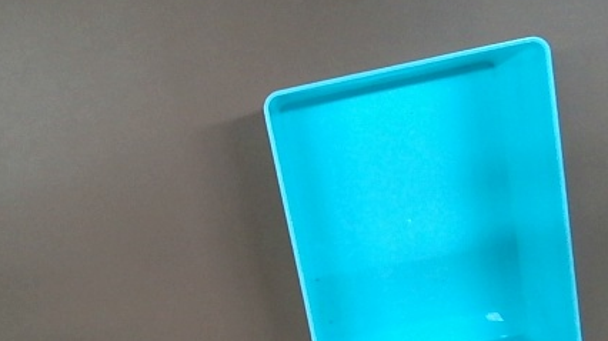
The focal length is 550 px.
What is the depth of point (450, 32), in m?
0.546
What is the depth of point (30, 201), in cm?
59.5
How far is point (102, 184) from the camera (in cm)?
58.9
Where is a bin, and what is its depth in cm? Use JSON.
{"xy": [424, 231], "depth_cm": 58.0}
